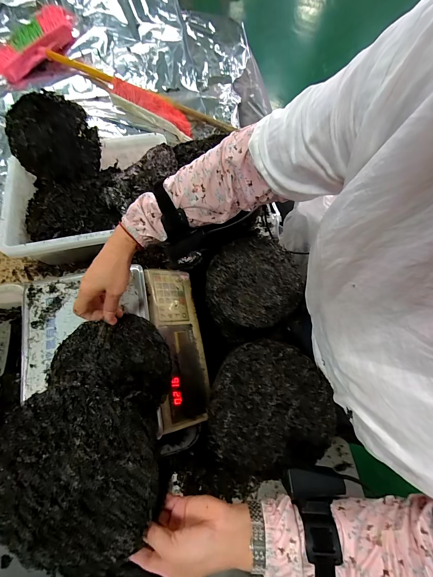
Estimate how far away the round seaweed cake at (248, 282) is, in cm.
56.5
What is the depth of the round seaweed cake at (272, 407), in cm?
42.0
